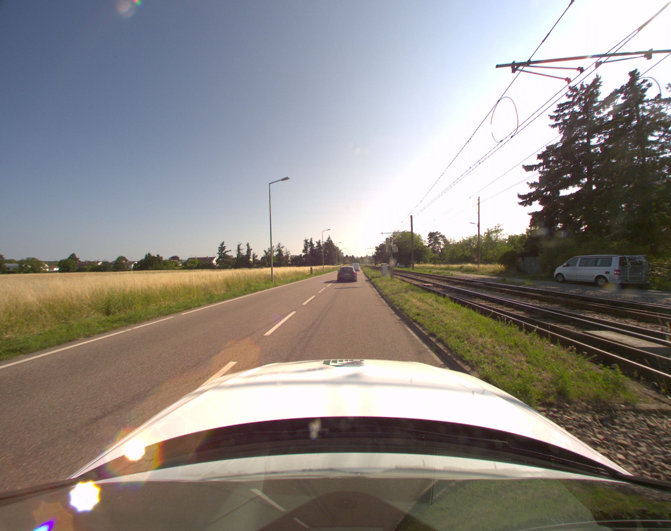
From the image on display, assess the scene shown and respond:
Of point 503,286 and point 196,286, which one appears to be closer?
point 196,286

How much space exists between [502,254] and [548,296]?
76.2ft

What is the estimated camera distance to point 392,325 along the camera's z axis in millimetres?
6451

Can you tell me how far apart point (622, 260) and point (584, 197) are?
1460 cm

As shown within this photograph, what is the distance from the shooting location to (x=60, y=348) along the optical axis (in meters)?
4.92

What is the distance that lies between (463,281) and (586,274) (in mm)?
7490

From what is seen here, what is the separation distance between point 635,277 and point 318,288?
60.9ft

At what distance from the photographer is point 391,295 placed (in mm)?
10835

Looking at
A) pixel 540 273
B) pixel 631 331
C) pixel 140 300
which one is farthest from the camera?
pixel 540 273

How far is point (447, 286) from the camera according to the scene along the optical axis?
17732 mm

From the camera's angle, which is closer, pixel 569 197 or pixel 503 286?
pixel 503 286

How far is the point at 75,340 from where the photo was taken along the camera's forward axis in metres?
5.44

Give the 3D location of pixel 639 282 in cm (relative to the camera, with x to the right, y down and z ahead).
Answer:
(1688, 101, 1416)

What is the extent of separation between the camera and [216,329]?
6263mm

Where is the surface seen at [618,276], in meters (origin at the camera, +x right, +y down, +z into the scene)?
(15.88, 0.71, 14.32)

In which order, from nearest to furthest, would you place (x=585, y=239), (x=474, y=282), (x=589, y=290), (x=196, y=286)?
(x=196, y=286)
(x=589, y=290)
(x=474, y=282)
(x=585, y=239)

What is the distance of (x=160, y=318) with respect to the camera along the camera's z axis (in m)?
7.82

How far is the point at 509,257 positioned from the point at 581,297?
73.2 feet

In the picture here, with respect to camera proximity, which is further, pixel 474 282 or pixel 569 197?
pixel 569 197

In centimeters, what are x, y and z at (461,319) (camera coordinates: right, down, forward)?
(267, 120, 553)

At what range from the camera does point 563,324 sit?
651 cm

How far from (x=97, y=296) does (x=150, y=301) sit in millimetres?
1558

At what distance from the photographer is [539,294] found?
10702 millimetres
